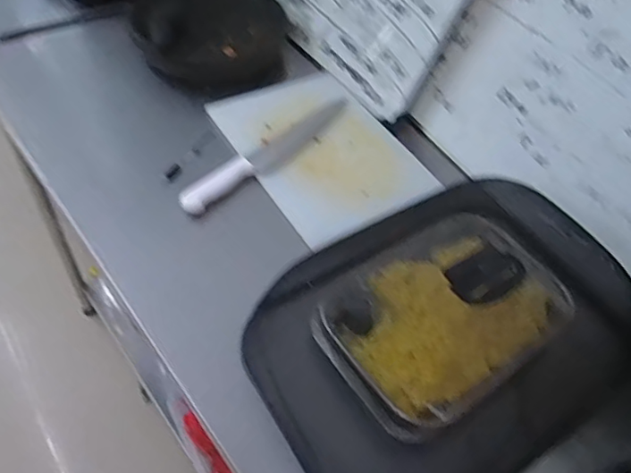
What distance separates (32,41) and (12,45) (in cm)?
3.5

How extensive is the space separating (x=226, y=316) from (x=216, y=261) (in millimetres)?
88

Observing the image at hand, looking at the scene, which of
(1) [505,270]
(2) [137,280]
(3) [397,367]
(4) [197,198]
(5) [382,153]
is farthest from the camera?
(5) [382,153]

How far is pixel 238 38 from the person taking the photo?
104.5 cm

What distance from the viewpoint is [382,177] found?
2.861 ft

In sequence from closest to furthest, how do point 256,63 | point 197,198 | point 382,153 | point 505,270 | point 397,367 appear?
point 505,270 < point 397,367 < point 197,198 < point 382,153 < point 256,63

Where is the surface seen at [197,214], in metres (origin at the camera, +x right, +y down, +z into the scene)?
(-0.171, -0.032, 0.805)

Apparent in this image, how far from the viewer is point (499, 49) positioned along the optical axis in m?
0.870

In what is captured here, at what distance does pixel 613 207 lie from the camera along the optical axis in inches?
29.30

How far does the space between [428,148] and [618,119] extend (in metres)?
0.312

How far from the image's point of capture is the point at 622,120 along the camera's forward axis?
0.739m

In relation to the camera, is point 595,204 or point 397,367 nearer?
point 397,367

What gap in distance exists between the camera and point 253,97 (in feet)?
3.215

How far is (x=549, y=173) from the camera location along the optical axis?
81.1 cm

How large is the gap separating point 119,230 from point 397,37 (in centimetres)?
55.4

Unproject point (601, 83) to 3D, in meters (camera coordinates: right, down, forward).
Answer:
(0.393, -0.210, 0.755)

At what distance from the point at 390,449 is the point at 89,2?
3.533 ft

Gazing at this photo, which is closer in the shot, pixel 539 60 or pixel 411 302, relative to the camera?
pixel 411 302

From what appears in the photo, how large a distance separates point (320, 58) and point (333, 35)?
0.168 feet

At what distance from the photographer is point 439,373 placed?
644 millimetres

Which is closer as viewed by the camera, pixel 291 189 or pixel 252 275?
pixel 252 275

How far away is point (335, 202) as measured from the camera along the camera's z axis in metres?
0.849

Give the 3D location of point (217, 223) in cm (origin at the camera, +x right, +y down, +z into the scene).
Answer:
(-14.3, -2.0, 81.3)
